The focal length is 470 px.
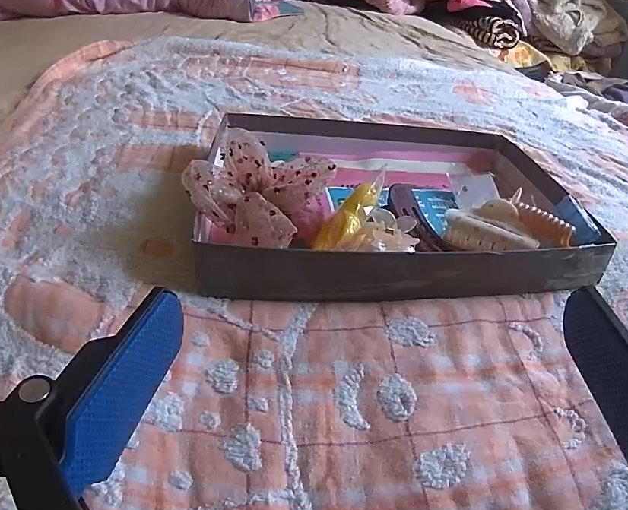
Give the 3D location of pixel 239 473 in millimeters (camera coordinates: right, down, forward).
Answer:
(-35, 101, 196)

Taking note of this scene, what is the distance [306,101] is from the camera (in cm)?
61.4

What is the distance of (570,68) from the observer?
1.585 m

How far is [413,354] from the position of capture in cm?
26.1

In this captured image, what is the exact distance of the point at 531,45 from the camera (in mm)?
1586

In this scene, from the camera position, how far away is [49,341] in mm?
228

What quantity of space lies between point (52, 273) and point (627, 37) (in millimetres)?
2134

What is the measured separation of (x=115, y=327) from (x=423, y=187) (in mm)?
301

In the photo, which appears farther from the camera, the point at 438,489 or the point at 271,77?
the point at 271,77

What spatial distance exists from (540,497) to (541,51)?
1.855 m

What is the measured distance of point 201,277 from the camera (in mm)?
274

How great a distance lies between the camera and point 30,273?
25.6 centimetres

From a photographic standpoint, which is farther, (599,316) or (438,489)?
(438,489)

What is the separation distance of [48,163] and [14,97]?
0.249m

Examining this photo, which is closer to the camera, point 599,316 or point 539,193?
point 599,316

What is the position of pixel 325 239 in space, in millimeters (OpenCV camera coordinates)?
(7, -10, 296)

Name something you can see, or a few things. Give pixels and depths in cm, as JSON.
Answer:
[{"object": "shallow dark grey tray", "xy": [401, 277], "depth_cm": 28.6}, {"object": "orange-and-white blanket", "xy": [355, 441], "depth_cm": 21.7}, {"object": "pink spotted bow", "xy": [258, 194], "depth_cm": 29.8}]

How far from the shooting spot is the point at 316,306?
0.949 ft
